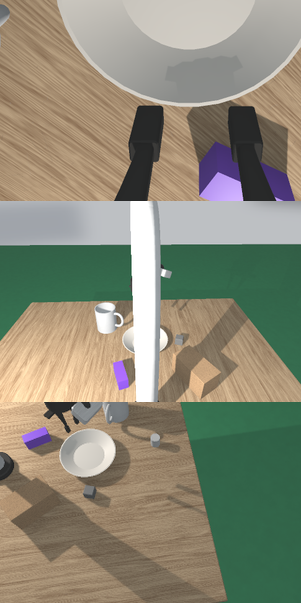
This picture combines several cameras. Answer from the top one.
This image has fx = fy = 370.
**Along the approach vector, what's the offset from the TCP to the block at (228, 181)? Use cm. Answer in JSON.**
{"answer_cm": 9.8}

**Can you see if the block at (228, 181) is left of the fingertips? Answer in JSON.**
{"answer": false}

